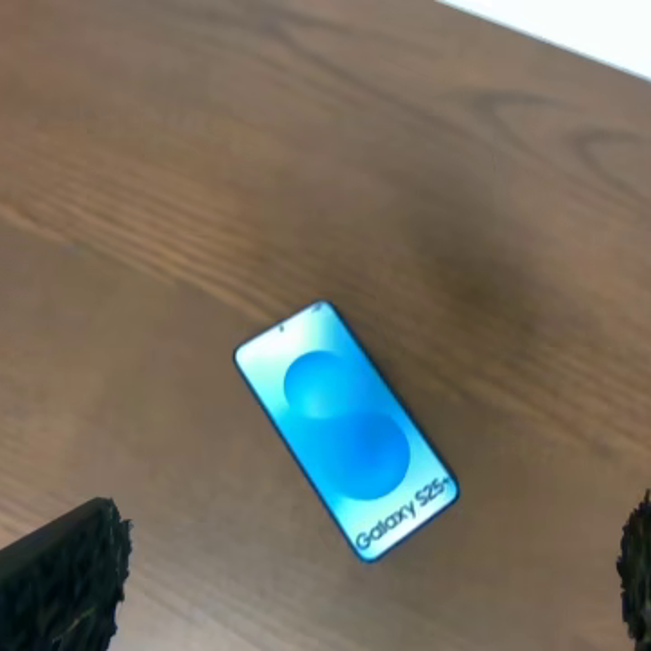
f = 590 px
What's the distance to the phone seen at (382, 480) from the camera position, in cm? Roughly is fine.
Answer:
36cm
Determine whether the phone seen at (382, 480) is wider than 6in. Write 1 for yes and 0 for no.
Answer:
0
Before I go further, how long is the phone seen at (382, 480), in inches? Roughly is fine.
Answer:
6in
